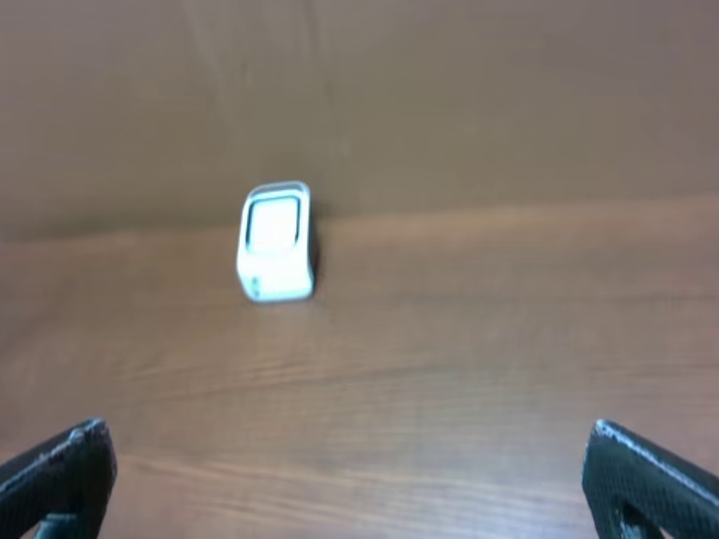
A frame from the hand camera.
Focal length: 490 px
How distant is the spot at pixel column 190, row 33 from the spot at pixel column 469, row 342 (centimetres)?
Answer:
48.1 cm
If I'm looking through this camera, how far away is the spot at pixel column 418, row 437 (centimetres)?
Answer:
45.7 cm
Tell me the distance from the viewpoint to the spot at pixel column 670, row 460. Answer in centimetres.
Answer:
7.5 cm
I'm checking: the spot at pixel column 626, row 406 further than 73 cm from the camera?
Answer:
nope
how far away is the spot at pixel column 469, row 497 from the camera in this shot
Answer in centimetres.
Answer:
41.1 cm
